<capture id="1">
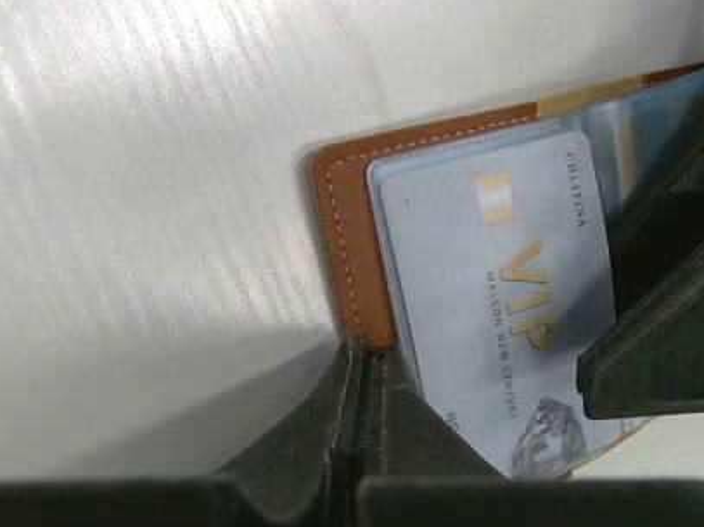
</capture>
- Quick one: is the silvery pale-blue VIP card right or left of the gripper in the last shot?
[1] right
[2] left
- 1
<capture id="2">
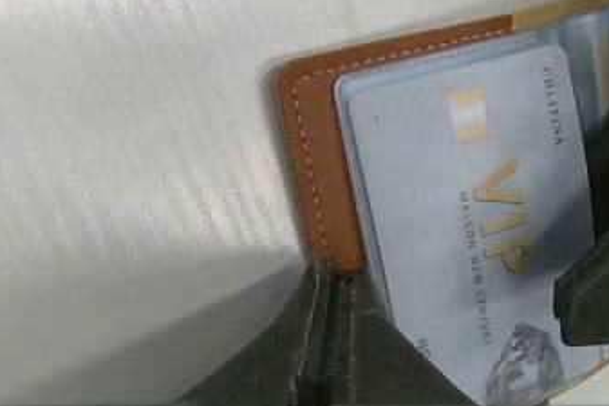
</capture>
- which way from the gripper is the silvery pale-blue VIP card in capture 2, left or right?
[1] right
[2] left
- 1
